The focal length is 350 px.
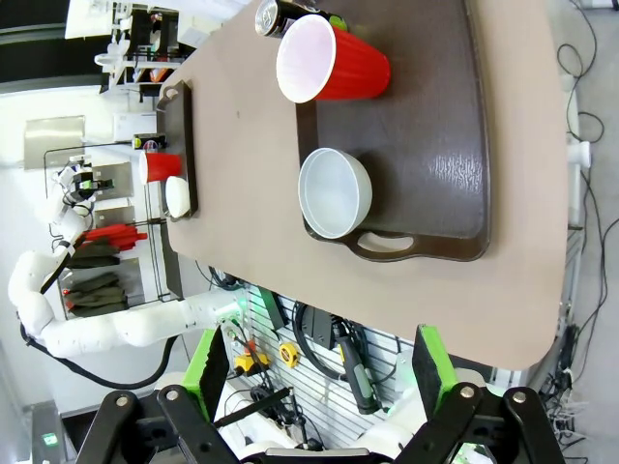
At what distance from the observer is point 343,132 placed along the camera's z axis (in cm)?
46.3

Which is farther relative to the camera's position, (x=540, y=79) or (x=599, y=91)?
(x=599, y=91)

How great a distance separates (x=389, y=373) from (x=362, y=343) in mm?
86

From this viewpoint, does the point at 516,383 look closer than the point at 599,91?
Yes

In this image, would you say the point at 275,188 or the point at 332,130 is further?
the point at 275,188

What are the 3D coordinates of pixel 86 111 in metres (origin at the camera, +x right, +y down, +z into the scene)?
(-2.751, -1.544, 3.422)

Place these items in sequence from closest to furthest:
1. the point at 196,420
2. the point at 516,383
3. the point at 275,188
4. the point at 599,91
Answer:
the point at 196,420 → the point at 516,383 → the point at 275,188 → the point at 599,91

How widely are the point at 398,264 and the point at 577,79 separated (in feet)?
3.509

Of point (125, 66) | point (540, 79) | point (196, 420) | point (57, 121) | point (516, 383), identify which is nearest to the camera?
point (196, 420)

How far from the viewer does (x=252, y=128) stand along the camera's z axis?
0.646 metres

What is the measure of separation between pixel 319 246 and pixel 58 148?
13.780 feet

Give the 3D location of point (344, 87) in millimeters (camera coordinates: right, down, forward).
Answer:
(32, -159, 343)

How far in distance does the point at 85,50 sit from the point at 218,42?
416.7 cm

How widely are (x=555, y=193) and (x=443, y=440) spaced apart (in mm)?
279

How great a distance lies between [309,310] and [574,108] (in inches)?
43.36

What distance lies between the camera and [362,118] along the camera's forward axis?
0.434 meters

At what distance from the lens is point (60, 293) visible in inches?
132.05

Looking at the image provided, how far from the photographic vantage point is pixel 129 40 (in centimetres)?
241.5

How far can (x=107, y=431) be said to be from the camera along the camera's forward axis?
90 mm

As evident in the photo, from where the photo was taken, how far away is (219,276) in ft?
3.789

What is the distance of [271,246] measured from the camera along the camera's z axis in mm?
659

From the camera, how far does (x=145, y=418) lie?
10.6cm

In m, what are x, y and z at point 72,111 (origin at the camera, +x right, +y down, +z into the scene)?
(-2.903, -1.532, 3.307)
